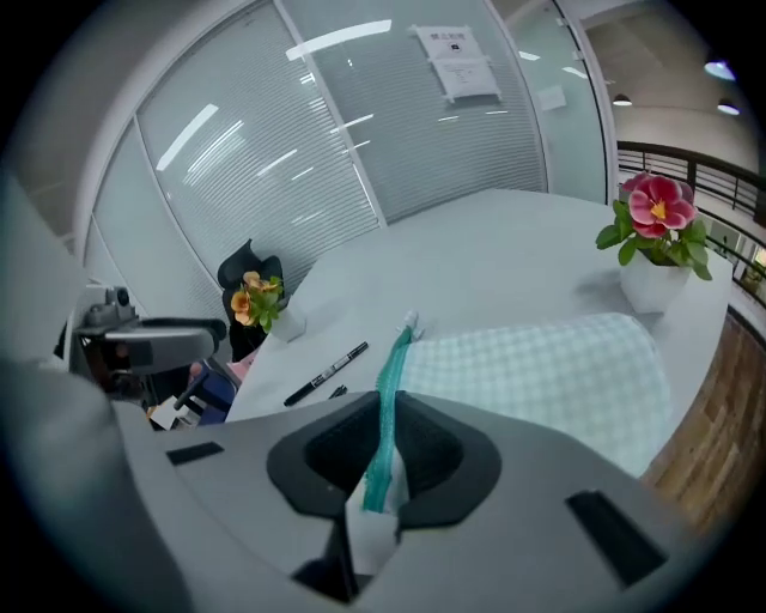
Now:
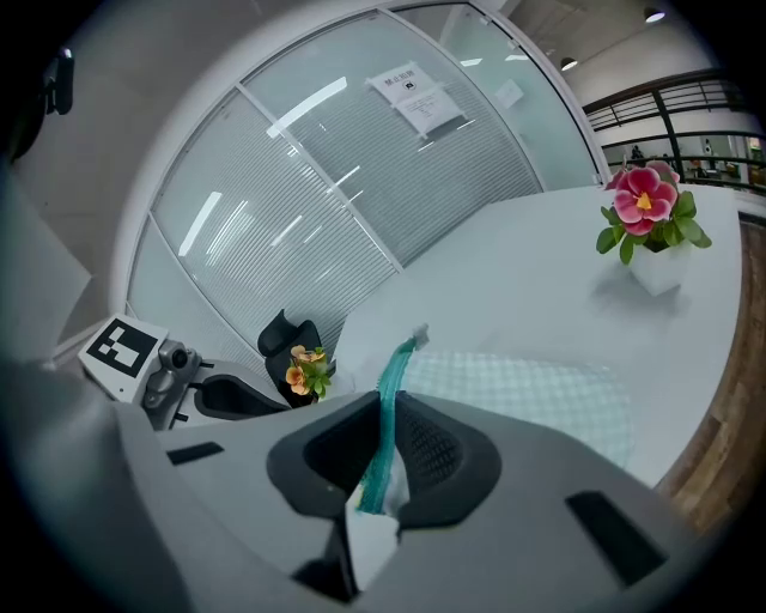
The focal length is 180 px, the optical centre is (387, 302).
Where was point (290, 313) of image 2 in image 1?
[258, 245]
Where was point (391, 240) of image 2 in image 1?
[385, 196]
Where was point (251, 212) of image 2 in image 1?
[245, 135]
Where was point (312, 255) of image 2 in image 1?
[297, 191]
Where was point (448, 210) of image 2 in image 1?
[451, 184]
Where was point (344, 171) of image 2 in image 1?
[357, 115]
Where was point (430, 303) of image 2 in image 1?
[405, 263]
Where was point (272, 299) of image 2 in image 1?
[243, 230]
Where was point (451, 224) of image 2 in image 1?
[450, 199]
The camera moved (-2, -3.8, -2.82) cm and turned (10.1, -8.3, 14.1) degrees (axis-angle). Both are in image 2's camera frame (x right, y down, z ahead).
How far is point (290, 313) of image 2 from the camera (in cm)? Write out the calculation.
In image 1: (258, 245)
Lens distortion: too large to triangulate
Depth by eye ≈ 96.7 cm
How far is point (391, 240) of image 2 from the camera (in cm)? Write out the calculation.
In image 1: (385, 196)
Lens distortion: too large to triangulate
Depth by eye ≈ 90.5 cm
